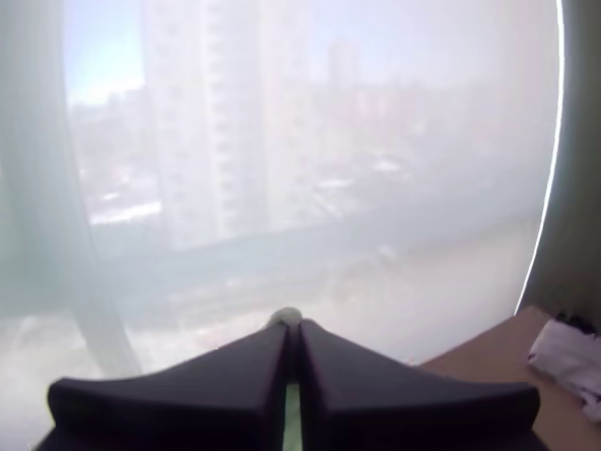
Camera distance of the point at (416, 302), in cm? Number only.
86.1

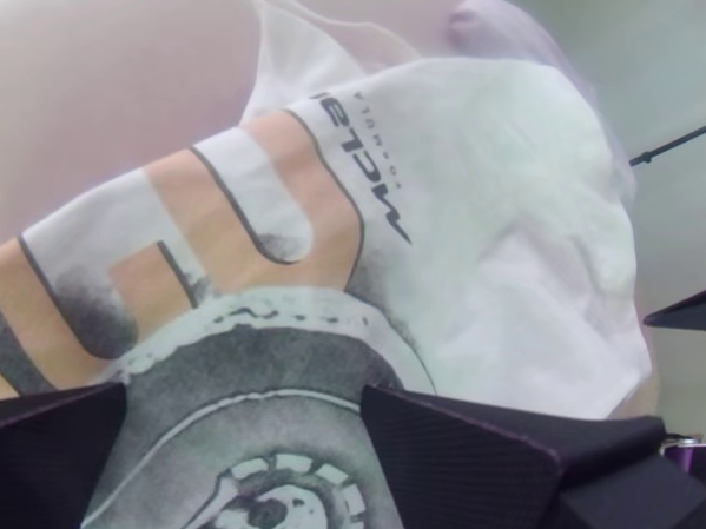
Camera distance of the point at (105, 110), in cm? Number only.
15.4

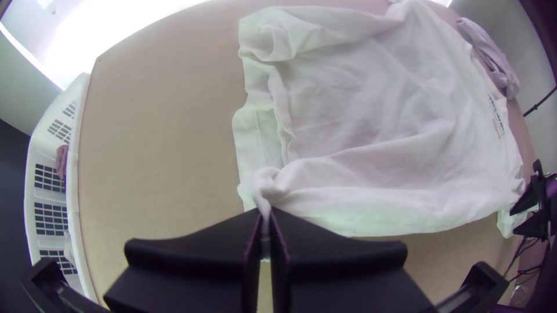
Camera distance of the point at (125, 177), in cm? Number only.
21.3

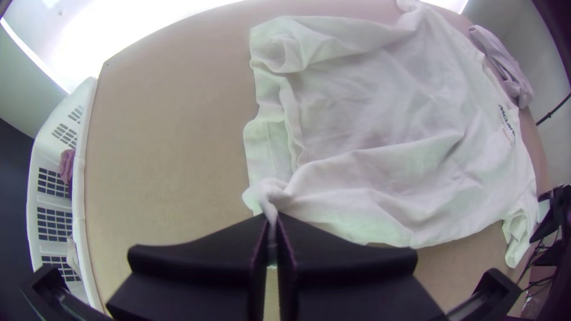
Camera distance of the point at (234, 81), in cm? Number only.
25.3

